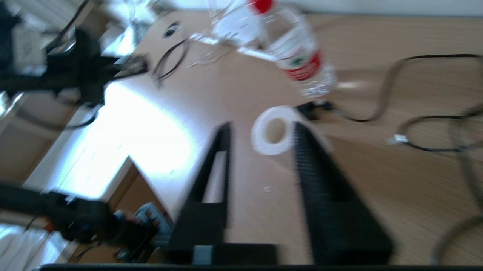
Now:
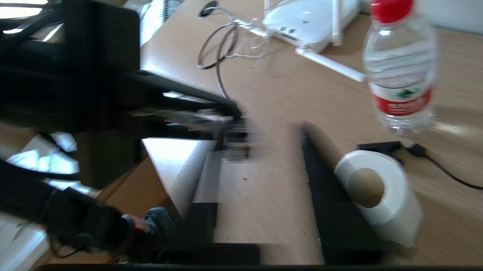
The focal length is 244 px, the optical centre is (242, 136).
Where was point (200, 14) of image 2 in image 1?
[164, 35]
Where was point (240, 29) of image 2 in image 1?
[196, 42]
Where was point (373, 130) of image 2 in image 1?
[298, 98]
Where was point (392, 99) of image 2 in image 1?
[290, 67]
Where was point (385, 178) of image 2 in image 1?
[285, 121]
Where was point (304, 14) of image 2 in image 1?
[242, 20]
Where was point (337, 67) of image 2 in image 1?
[269, 57]
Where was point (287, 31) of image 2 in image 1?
[231, 36]
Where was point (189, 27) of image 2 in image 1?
[156, 48]
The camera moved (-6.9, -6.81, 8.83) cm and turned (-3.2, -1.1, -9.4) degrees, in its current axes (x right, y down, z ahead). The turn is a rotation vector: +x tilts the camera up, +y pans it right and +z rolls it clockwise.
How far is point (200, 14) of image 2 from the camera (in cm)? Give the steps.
Same point in image 1: (164, 35)
Lens distortion: small
Without the rotation = (164, 35) rotated by (3.2, 1.1, 9.4) degrees = (186, 8)
Disparity in x = 186 - 200 = -14 px
Pixels from centre = 186 - 242 = -56 px
Depth = (focal length * move right - pixels from centre * move ahead) / disparity = (244 * (-6.9) - (-56) * 8.83) / (-14) = (-1683.6 - (-494.48)) / (-14) = -1189.12 / (-14) = 84.9 cm
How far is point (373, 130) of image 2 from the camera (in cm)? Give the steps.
Same point in image 1: (298, 98)
Lens distortion: small
Without the rotation = (298, 98) rotated by (3.2, 1.1, 9.4) degrees = (310, 94)
Disparity in x = 310 - 373 = -63 px
Pixels from centre = 310 - 242 = 68 px
Depth = (focal length * move right - pixels from centre * move ahead) / disparity = (244 * (-6.9) - 68 * 8.83) / (-63) = (-1683.6 - 600.44) / (-63) = -2284.04 / (-63) = 36.3 cm
